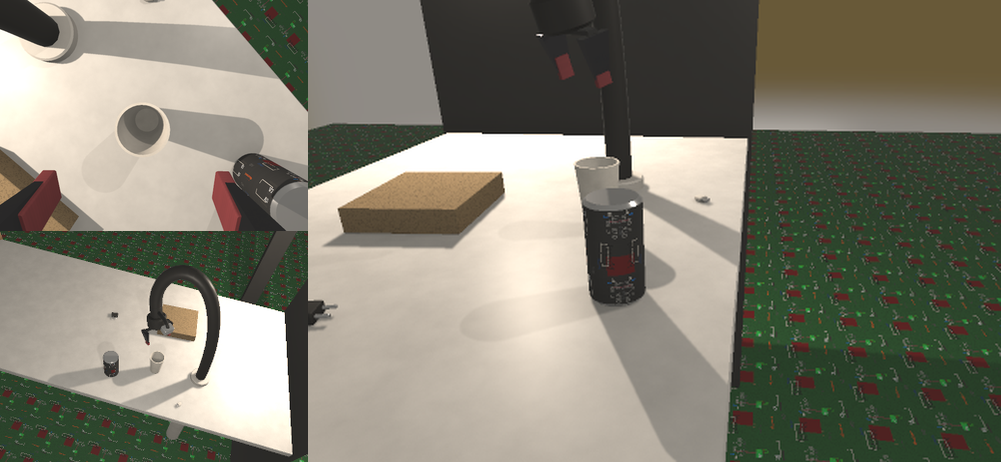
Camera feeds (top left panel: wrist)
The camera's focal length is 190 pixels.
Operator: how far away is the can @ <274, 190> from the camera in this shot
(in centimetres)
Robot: 22.8 centimetres
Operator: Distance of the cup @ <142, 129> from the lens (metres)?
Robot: 0.334 metres
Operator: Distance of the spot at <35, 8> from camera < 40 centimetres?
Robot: Yes
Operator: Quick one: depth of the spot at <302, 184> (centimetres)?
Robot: 21.9 centimetres
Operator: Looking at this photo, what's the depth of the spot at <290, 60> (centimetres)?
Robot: 109.1 centimetres
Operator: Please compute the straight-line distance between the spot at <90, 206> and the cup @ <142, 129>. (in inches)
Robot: 6.8 inches
